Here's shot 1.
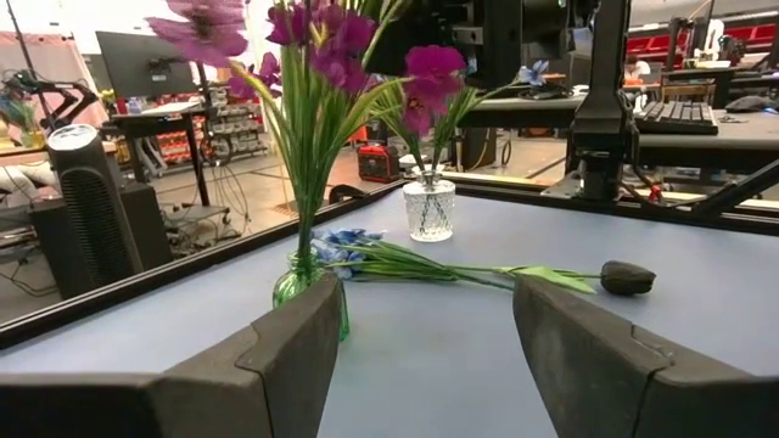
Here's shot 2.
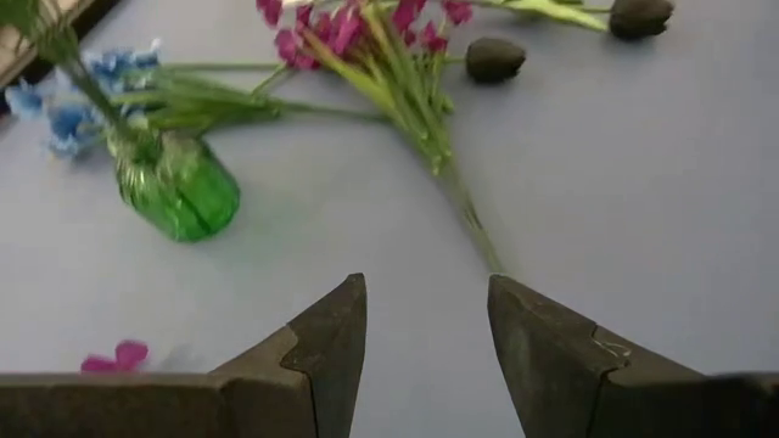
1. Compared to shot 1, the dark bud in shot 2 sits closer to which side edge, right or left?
Left.
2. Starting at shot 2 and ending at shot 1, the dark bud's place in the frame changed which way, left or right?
Right.
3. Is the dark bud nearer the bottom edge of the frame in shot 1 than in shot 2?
Yes.
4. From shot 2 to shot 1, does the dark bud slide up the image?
No.
